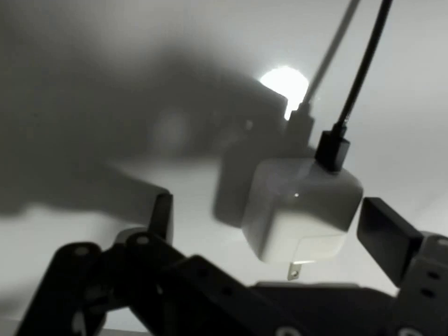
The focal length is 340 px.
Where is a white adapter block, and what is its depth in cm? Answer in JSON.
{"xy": [304, 199], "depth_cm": 14.9}
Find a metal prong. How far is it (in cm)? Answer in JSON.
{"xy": [293, 266], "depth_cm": 17.7}
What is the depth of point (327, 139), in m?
0.157
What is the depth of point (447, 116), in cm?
18.9
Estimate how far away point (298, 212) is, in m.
0.152
